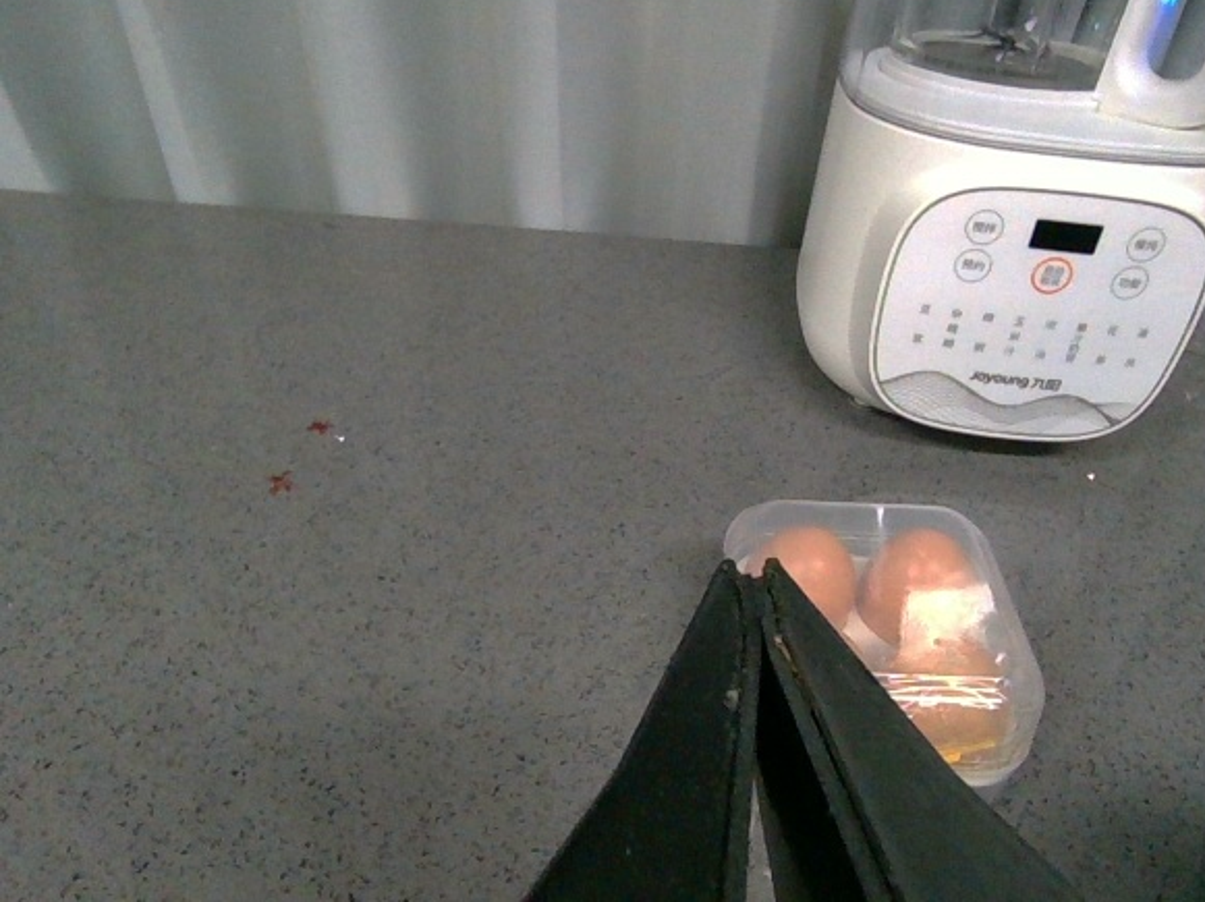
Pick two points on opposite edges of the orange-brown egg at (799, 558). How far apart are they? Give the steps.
True size: about 3.5 cm
Edge pixels: (770, 540), (853, 592)
Apparent size = sqrt((853 - 770)^2 + (592 - 540)^2) = 98 px
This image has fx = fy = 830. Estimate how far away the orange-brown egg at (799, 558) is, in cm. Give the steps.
Distance = focal length * true size / apparent size = 830 * 3.5 / 98 = 29.6 cm
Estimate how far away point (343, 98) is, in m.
0.627
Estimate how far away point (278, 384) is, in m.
0.470
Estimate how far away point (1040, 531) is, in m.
0.407
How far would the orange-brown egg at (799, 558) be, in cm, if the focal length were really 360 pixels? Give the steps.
Distance = focal length * true size / apparent size = 360 * 3.5 / 98 = 12.9 cm
